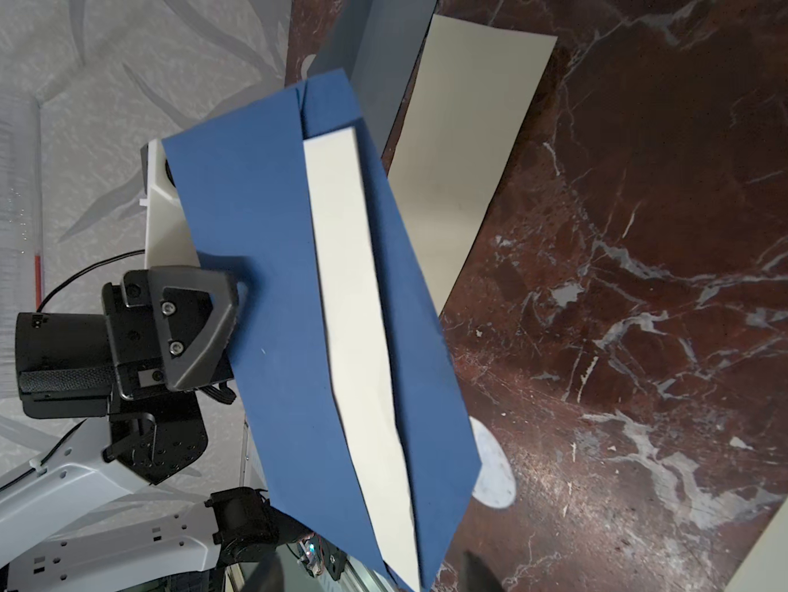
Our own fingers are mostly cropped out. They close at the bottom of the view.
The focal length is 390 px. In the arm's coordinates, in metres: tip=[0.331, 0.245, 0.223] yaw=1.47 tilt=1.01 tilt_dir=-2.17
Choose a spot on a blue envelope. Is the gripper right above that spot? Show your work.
Blue envelope: at (237, 159)
Going straight down, the gripper lands at: (681, 436)
Gap right in the image ≈ -0.084 m
Gap up in the image ≈ 0.117 m
Image right, in the arm's axes = (cos(yaw), sin(yaw)) = (cos(1.47), sin(1.47)) = (0.101, 0.995)
Image up, in the arm's axes = (-sin(yaw), cos(yaw)) = (-0.995, 0.101)
Move = gap right · image right + gap up · image up = -0.084 · (0.101, 0.995) + 0.117 · (-0.995, 0.101) = (-0.125, -0.072) m
Target = tip + move = (0.331, 0.245) + (-0.125, -0.072) = (0.206, 0.173) m
Distance to move = √((-0.125)² + (-0.072)²) = 0.144 m
Lined up (within 0.02 m)? 0.144 ≥ 0.02, so no
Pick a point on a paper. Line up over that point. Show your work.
Paper: at (481, 65)
Going straight down, the gripper lands at: (681, 436)
Gap right in the image ≈ -0.137 m
Gap up in the image ≈ 0.253 m
Image right, in the arm's axes = (cos(yaw), sin(yaw)) = (cos(1.47), sin(1.47)) = (0.101, 0.995)
Image up, in the arm's axes = (-sin(yaw), cos(yaw)) = (-0.995, 0.101)
Move = gap right · image right + gap up · image up = -0.137 · (0.101, 0.995) + 0.253 · (-0.995, 0.101) = (-0.266, -0.111) m
Target = tip + move = (0.331, 0.245) + (-0.266, -0.111) = (0.065, 0.134) m
Distance to move = √((-0.266)² + (-0.111)²) = 0.288 m
Lined up before the move (within 0.02 m)? 0.288 ≥ 0.02, so no
